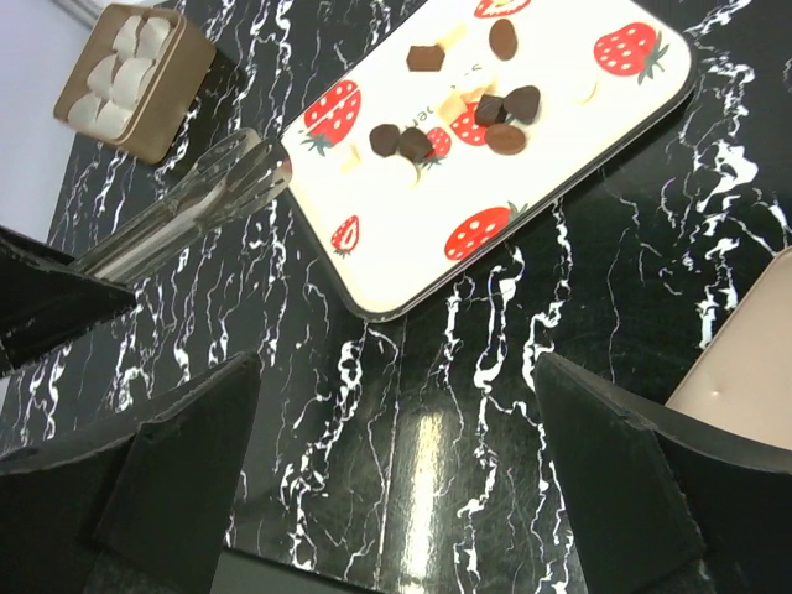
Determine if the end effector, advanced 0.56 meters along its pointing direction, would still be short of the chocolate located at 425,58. No.
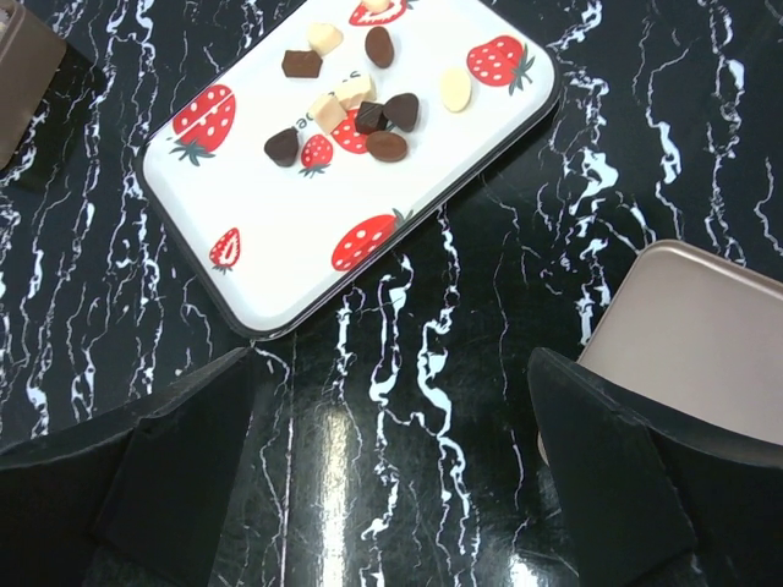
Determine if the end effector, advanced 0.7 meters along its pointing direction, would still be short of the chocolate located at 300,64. No.
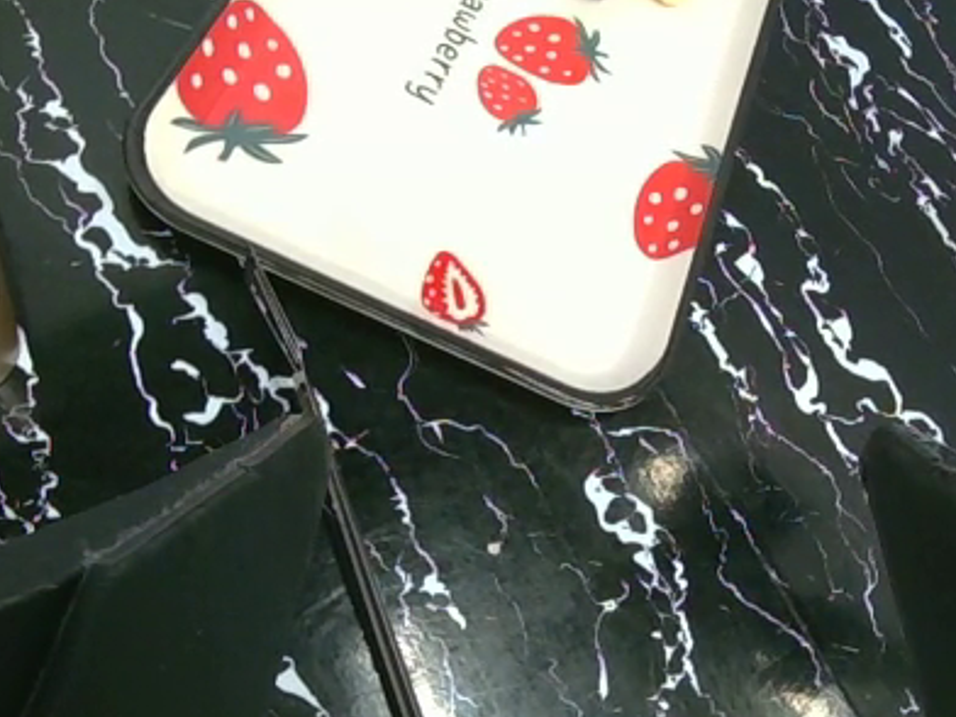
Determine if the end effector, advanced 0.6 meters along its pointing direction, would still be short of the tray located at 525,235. No.
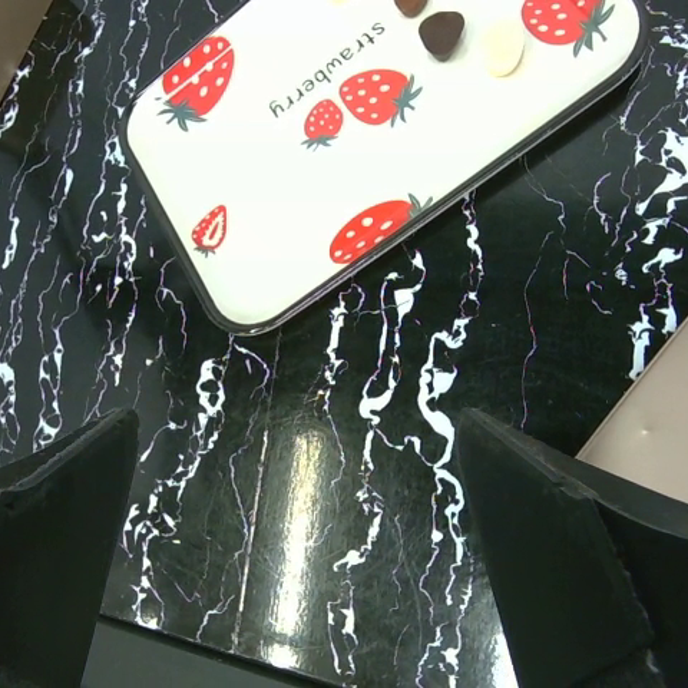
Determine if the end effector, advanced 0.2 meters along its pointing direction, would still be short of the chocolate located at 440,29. Yes.
